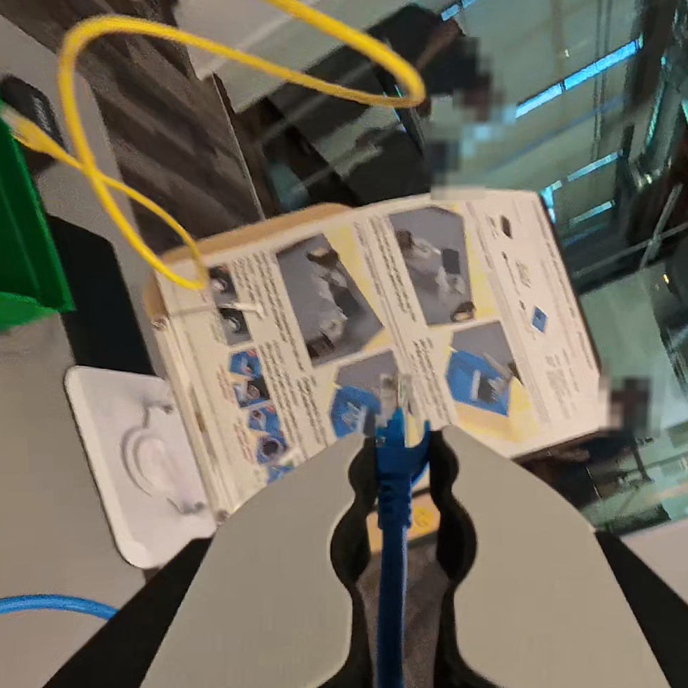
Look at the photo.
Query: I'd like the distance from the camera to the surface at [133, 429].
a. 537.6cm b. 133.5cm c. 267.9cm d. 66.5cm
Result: d
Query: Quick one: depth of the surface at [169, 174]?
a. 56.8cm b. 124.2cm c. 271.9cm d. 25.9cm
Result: c
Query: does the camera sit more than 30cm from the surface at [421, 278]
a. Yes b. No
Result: a
